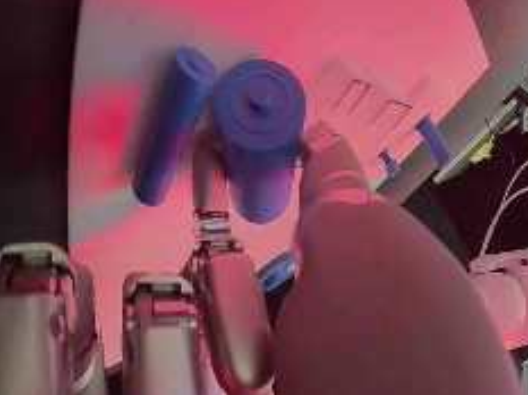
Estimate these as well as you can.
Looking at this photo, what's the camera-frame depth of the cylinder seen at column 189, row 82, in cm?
About 7.9 cm.
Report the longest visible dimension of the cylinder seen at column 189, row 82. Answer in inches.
That's around 1.9 in.
